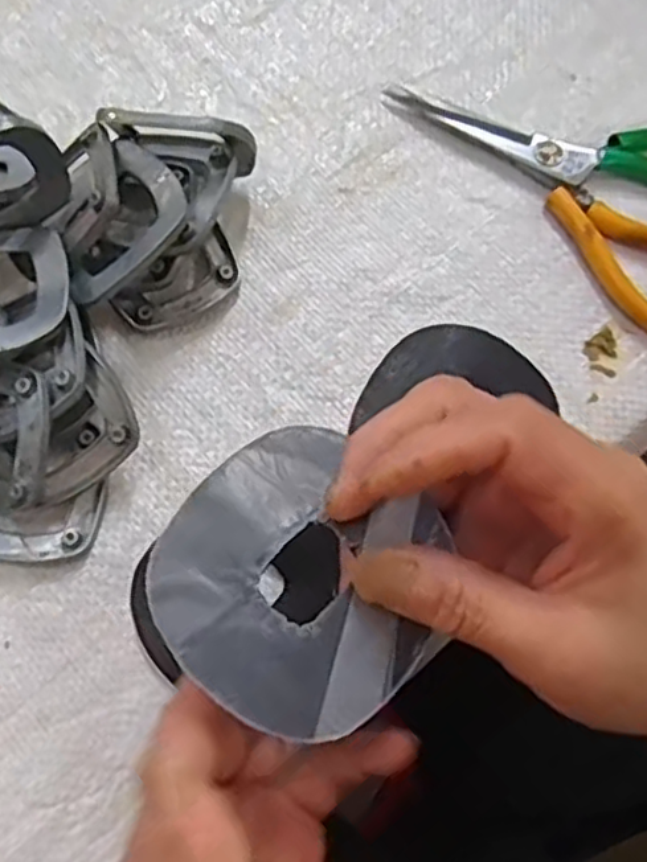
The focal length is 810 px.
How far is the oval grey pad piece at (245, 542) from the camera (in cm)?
22.9
